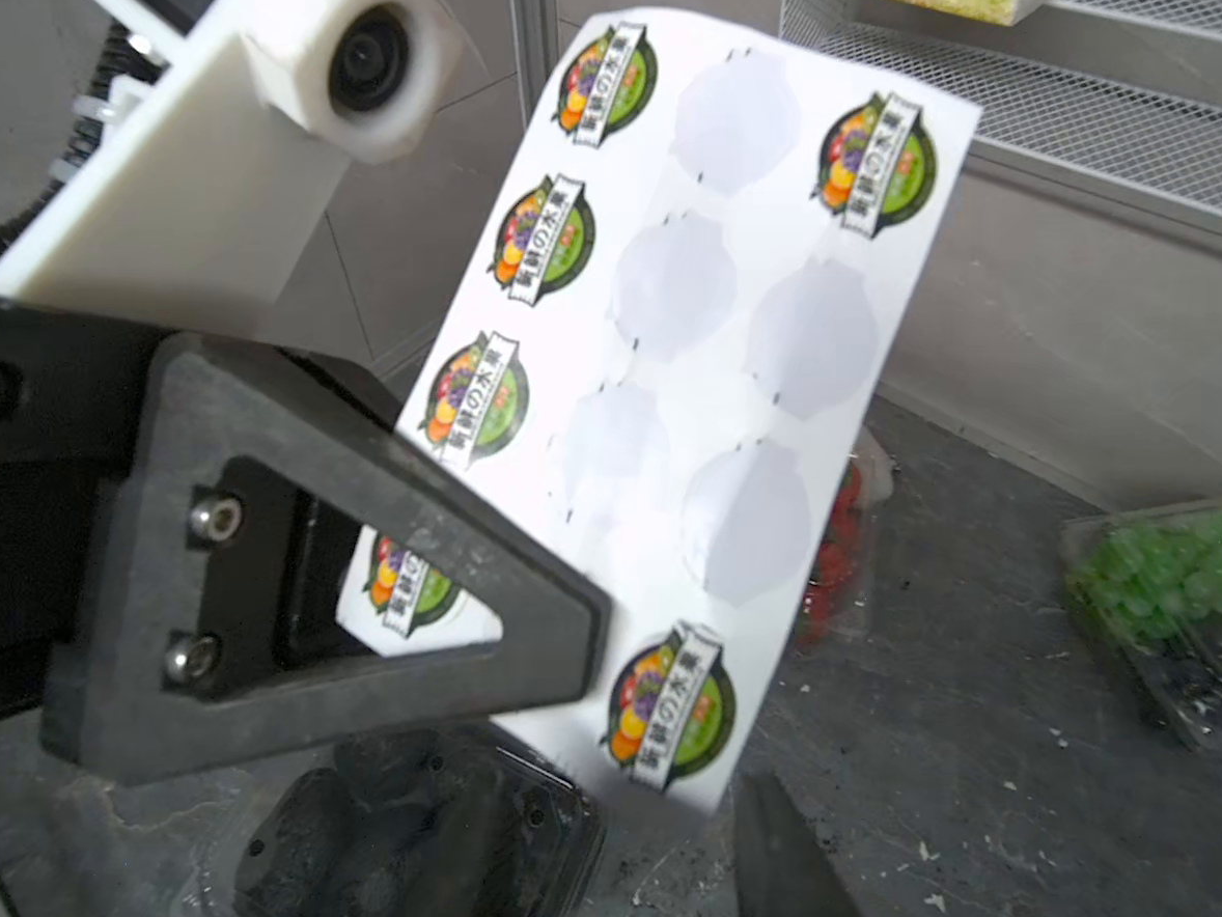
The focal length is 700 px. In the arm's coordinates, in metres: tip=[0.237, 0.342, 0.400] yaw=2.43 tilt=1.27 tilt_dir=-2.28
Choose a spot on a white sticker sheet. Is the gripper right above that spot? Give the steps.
White sticker sheet: at (653, 365)
Spot straight below the gripper: (637, 836)
Gap right in the image ≈ 0.002 m
Gap up in the image ≈ 0.056 m
Image right, in the arm's axes = (cos(yaw), sin(yaw)) = (cos(2.43), sin(2.43)) = (-0.757, 0.653)
Image up, in the arm's axes = (-sin(yaw), cos(yaw)) = (-0.653, -0.757)
Move = gap right × image right + gap up × image up = 0.002 × (-0.757, 0.653) + 0.056 × (-0.653, -0.757) = (-0.038, -0.041) m
New position = tip + move = (0.237, 0.342) + (-0.038, -0.041) = (0.199, 0.301) m
Distance to move = √((-0.038)² + (-0.041)²) = 0.056 m
Lined up (within 0.02 m)? 0.056 ≥ 0.02, so no
